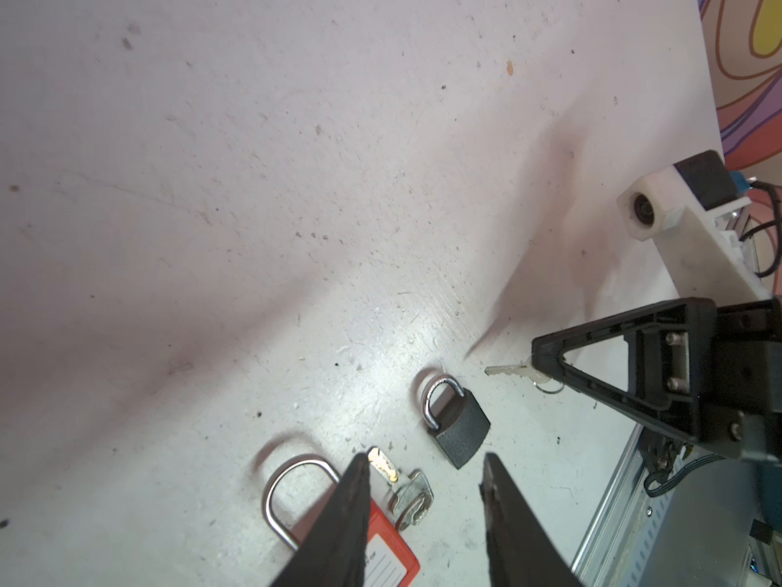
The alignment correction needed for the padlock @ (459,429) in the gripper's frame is 21 mm to the right and 58 mm down.
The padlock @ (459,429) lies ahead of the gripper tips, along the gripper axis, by 68 mm.
